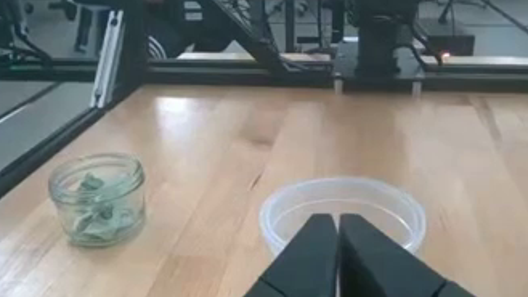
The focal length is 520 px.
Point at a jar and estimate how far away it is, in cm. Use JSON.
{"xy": [97, 183], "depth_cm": 42.1}
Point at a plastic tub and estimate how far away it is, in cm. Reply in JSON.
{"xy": [336, 196], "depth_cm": 37.8}
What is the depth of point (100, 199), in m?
0.384
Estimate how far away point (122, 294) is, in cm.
34.6
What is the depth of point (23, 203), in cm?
46.3
